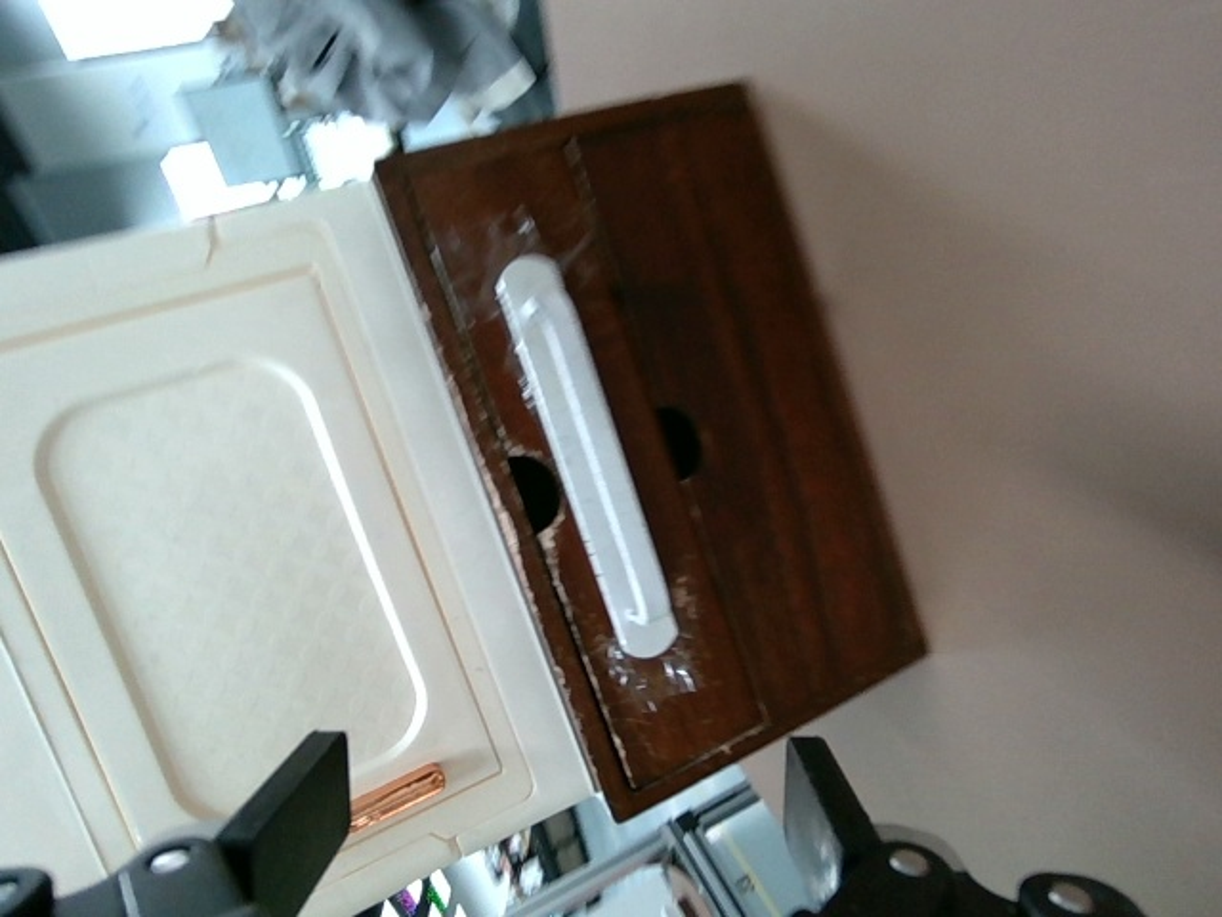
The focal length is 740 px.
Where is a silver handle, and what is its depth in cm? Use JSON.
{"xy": [583, 459], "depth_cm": 36.0}
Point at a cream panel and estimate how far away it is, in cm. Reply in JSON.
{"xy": [230, 572], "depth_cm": 34.1}
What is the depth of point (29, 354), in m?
0.313
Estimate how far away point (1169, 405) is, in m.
0.263
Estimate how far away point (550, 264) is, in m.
0.363
